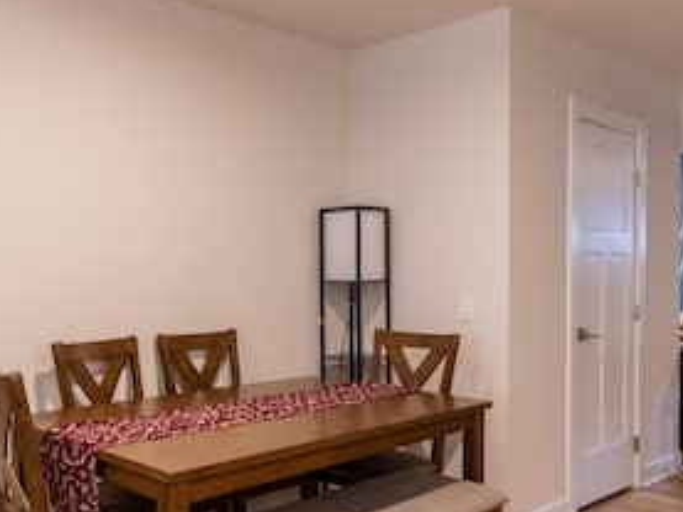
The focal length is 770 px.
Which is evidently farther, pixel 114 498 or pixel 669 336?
pixel 669 336

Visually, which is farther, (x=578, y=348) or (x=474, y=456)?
(x=578, y=348)

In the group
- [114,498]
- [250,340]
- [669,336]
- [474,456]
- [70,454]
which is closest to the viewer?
[70,454]

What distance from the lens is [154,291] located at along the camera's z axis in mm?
3189

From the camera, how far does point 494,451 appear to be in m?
3.66

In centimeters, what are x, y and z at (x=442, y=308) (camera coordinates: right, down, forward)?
(46, 26, 383)

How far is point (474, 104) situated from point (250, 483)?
2.25 meters

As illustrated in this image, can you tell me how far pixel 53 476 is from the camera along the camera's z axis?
7.20 feet

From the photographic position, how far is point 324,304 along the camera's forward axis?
404 cm

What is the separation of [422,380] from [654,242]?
222cm

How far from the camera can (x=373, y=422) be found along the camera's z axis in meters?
2.61

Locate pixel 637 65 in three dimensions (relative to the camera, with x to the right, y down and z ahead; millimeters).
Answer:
(1616, -1066, 4689)

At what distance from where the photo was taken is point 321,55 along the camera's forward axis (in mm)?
4057

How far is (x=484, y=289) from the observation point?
3684 mm

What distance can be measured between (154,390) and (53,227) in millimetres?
826

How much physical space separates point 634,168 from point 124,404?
327 centimetres

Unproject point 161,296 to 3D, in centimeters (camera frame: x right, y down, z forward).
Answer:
(-78, 18, 322)

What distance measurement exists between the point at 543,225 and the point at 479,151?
50 centimetres

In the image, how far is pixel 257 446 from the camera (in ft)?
7.22

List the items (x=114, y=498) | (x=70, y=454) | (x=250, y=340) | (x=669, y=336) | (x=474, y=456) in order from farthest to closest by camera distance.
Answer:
(x=669, y=336) > (x=250, y=340) > (x=474, y=456) > (x=114, y=498) > (x=70, y=454)

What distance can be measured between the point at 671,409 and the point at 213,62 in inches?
144

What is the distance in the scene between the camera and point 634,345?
4756 mm

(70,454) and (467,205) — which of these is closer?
(70,454)
